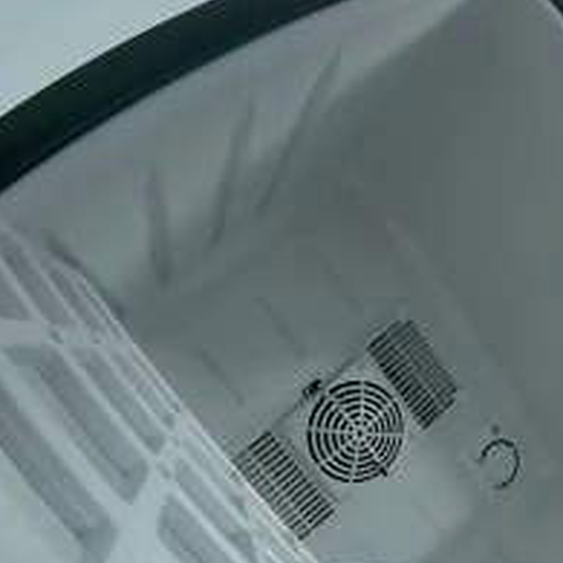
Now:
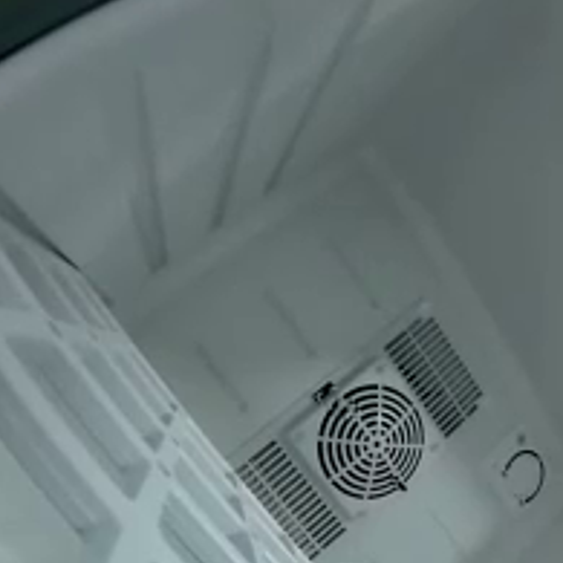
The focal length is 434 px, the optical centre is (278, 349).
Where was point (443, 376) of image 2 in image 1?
[421, 373]
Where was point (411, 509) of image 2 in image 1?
[393, 493]
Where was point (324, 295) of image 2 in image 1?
[312, 302]
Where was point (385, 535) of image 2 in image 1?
[370, 516]
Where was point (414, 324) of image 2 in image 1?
[393, 326]
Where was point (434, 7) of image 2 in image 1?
[392, 62]
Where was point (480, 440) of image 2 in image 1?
[457, 430]
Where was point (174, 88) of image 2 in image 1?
[178, 156]
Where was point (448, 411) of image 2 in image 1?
[427, 404]
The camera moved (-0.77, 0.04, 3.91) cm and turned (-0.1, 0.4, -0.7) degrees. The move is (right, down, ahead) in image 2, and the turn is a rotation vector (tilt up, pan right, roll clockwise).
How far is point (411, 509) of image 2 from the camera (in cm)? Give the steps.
Match in image 1: (393, 493)
Lens distortion: too large to triangulate
Depth by eye ≈ 30.7 cm
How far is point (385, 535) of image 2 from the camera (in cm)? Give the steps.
Match in image 1: (370, 516)
Lens distortion: too large to triangulate
Depth by eye ≈ 30.2 cm
